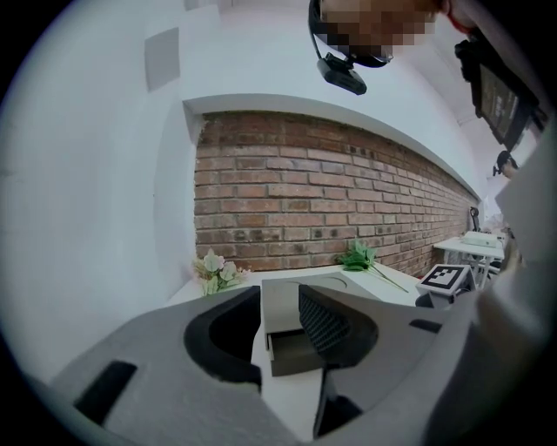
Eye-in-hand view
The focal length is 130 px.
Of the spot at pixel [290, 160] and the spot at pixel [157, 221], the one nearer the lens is the spot at pixel [157, 221].
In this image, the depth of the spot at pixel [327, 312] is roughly 6.2 cm.
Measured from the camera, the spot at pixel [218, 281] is 35.0 cm away.
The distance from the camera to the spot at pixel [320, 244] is 55.3 cm.
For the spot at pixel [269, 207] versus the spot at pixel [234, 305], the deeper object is the spot at pixel [269, 207].
